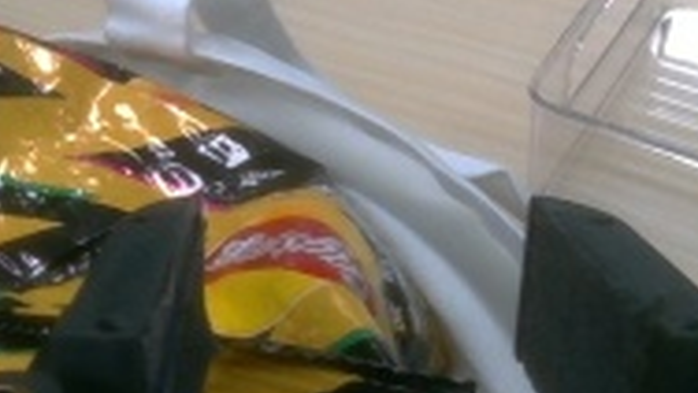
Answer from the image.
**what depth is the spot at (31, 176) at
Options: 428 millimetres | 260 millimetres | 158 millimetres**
158 millimetres

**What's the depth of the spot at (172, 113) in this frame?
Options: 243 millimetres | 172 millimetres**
172 millimetres

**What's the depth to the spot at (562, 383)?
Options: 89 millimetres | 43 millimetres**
89 millimetres

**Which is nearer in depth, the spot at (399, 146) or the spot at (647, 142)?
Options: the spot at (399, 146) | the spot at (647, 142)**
the spot at (399, 146)

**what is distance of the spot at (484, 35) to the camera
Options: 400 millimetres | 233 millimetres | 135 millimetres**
400 millimetres

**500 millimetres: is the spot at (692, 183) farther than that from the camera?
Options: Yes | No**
No

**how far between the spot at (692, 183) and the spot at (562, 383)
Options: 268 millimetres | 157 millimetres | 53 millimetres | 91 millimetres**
268 millimetres

